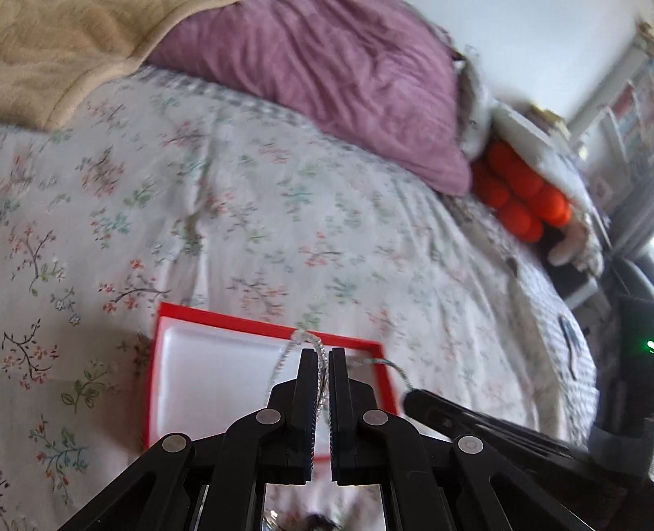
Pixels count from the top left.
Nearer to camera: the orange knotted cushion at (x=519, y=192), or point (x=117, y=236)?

point (x=117, y=236)

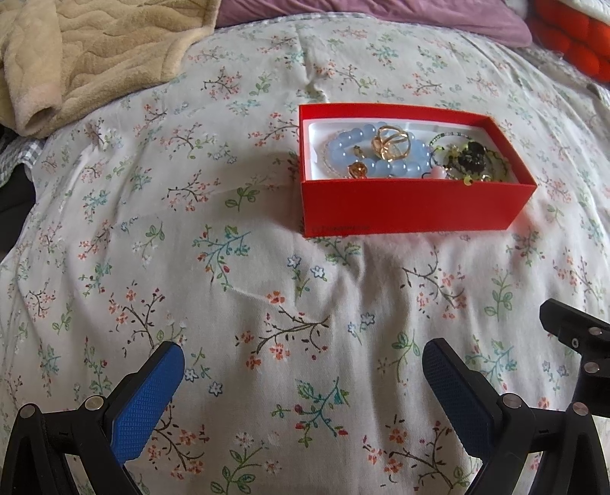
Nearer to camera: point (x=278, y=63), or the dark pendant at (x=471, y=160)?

the dark pendant at (x=471, y=160)

